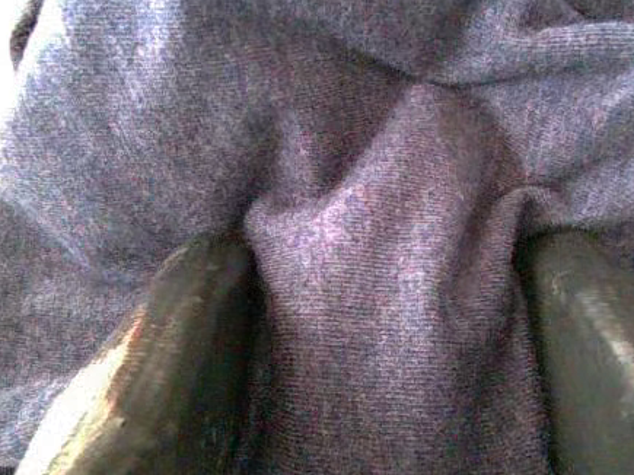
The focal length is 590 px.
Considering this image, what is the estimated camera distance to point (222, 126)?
8.1cm

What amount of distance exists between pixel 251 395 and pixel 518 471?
1.45 inches

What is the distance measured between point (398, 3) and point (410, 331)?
4.2 cm

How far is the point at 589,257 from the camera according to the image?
0.074 m

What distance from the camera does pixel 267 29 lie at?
0.077 m

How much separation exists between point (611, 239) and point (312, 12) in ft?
0.178

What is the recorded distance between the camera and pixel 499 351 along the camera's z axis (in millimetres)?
80

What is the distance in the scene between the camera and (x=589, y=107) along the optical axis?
0.079m

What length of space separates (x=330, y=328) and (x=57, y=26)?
0.180 ft

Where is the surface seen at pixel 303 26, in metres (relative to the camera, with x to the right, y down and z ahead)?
(-0.002, -0.028, 0.078)

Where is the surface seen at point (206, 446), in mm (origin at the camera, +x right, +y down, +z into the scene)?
(-13, 24, 69)

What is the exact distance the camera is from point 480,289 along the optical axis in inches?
3.08

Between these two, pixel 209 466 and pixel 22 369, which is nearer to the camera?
pixel 209 466

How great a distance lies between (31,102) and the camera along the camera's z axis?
0.278 ft

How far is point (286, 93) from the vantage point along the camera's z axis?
8.0 cm

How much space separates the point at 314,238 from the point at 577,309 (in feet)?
0.110

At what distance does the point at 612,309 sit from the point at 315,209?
0.128ft

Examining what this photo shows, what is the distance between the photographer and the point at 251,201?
0.286 feet

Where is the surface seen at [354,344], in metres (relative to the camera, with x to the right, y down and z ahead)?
(0.005, 0.013, 0.074)
